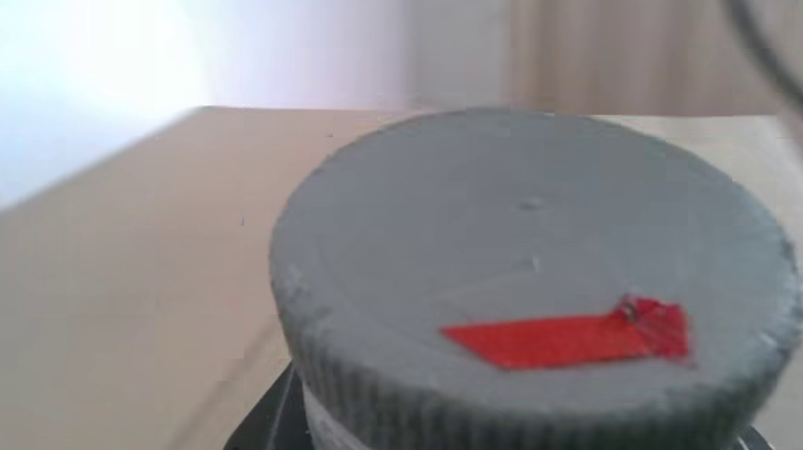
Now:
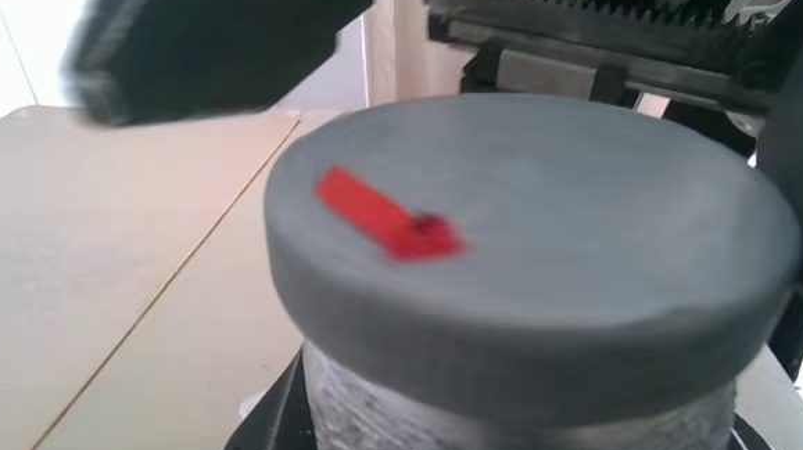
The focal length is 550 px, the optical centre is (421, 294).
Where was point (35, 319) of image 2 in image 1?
[225, 291]
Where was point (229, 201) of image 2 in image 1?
hidden
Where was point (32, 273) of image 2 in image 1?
[223, 249]
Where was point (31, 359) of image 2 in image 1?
[222, 327]
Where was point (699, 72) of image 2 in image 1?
out of view
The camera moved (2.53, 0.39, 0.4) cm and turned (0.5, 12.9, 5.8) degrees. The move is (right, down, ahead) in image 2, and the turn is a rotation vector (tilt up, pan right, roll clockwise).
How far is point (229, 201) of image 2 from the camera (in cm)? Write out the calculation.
In image 1: hidden, so can't triangulate
Depth: about 49.8 cm
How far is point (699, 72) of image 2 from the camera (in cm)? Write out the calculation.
In image 1: out of view, so can't triangulate
Depth: about 8.9 cm
